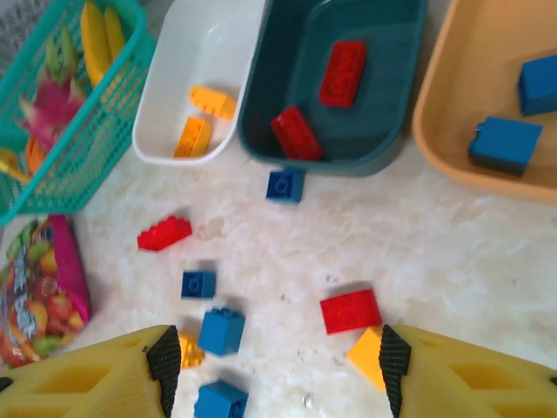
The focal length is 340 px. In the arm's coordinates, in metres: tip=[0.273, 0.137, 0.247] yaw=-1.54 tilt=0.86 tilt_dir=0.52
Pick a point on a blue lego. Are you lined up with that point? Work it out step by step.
Blue lego: at (503, 145)
Spot straight below the gripper: (411, 321)
Error right in the picture ≈ 0.087 m
Error up in the picture ≈ 0.128 m
Picture right, in the arm's axes = (cos(yaw), sin(yaw)) = (cos(-1.54), sin(-1.54)) = (0.031, -1.000)
Picture up, in the arm's axes = (-sin(yaw), cos(yaw)) = (1.000, 0.031)
Move = error right · picture right + error up · picture up = 0.087 · (0.031, -1.000) + 0.128 · (1.000, 0.031) = (0.131, -0.083) m
Goal = tip + move = (0.273, 0.137) + (0.131, -0.083) = (0.404, 0.054) m
Length of the move = √(0.131² + (-0.083)²) = 0.155 m
Lined up (within 0.02 m)? 0.155 ≥ 0.02, so no
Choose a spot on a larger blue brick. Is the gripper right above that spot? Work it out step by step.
Larger blue brick: at (538, 74)
Spot straight below the gripper: (411, 321)
Error right in the picture ≈ 0.118 m
Error up in the picture ≈ 0.180 m
Picture right, in the arm's axes = (cos(yaw), sin(yaw)) = (cos(-1.54), sin(-1.54)) = (0.031, -1.000)
Picture up, in the arm's axes = (-sin(yaw), cos(yaw)) = (1.000, 0.031)
Move = error right · picture right + error up · picture up = 0.118 · (0.031, -1.000) + 0.180 · (1.000, 0.031) = (0.184, -0.112) m
Goal = tip + move = (0.273, 0.137) + (0.184, -0.112) = (0.457, 0.025) m
Length of the move = √(0.184² + (-0.112)²) = 0.215 m
Lined up (within 0.02 m)? 0.215 ≥ 0.02, so no
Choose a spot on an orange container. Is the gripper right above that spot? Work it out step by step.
Orange container: at (488, 37)
Spot straight below the gripper: (411, 321)
Error right in the picture ≈ 0.098 m
Error up in the picture ≈ 0.250 m
Picture right, in the arm's axes = (cos(yaw), sin(yaw)) = (cos(-1.54), sin(-1.54)) = (0.031, -1.000)
Picture up, in the arm's axes = (-sin(yaw), cos(yaw)) = (1.000, 0.031)
Move = error right · picture right + error up · picture up = 0.098 · (0.031, -1.000) + 0.250 · (1.000, 0.031) = (0.253, -0.090) m
Goal = tip + move = (0.273, 0.137) + (0.253, -0.090) = (0.526, 0.047) m
Length of the move = √(0.253² + (-0.090)²) = 0.269 m
Lined up (within 0.02 m)? 0.269 ≥ 0.02, so no
